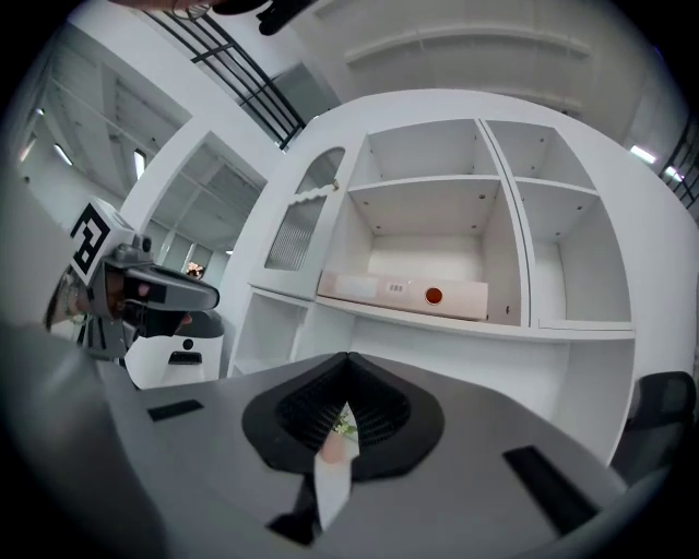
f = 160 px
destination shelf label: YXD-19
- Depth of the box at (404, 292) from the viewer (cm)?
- 27.1 centimetres.
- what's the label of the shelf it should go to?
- it should go to the shelf labeled YXD-19.
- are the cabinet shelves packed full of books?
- no, most of the shelves are empty.
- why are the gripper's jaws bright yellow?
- they're black, not yellow
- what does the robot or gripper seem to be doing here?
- handling items at a shelving cabinet
